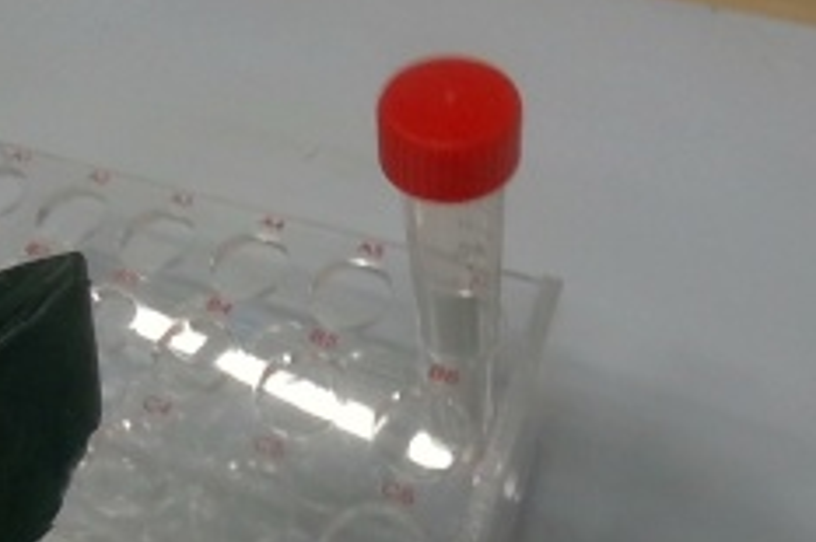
open gripper how much for the red cap in millimeters? Format: JSON
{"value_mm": 19}
